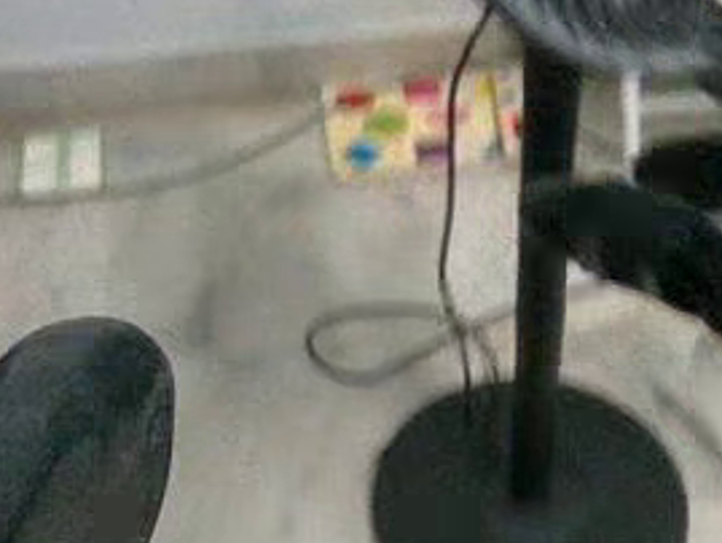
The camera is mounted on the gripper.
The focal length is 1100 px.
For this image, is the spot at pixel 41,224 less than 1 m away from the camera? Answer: No
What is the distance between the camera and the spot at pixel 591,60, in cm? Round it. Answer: 52 cm
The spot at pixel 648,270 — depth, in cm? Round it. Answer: 24 cm
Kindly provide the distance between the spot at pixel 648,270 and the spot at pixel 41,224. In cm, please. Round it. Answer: 109 cm
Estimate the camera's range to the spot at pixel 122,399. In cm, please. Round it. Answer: 9 cm
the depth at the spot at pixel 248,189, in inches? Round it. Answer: 50 in
